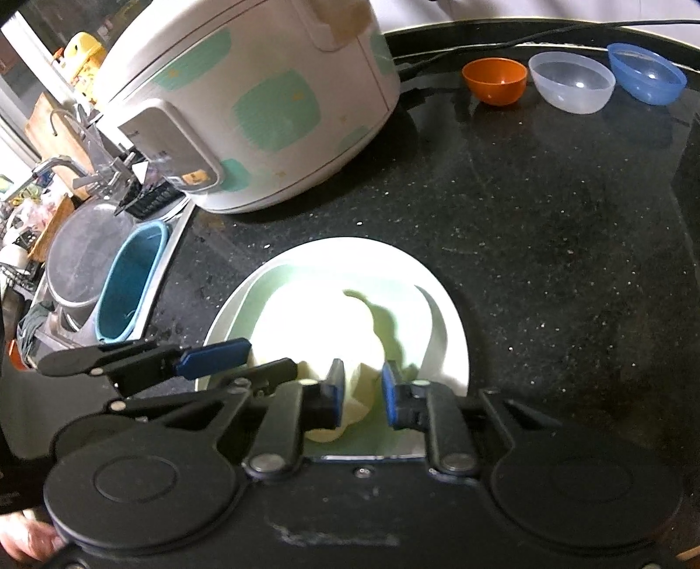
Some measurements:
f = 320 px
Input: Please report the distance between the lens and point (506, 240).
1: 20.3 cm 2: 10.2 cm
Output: 1: 20.3 cm
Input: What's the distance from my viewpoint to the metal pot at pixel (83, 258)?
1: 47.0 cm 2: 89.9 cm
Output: 1: 47.0 cm
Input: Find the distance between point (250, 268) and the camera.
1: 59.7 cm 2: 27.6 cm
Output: 2: 27.6 cm
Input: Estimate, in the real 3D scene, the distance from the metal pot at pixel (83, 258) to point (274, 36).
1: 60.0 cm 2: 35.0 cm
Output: 1: 60.0 cm
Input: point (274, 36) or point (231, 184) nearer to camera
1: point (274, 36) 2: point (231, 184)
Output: 1: point (274, 36)
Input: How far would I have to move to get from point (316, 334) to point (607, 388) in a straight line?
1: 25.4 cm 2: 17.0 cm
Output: 2: 17.0 cm
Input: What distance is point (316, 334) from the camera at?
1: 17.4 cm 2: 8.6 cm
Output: 1: 17.4 cm
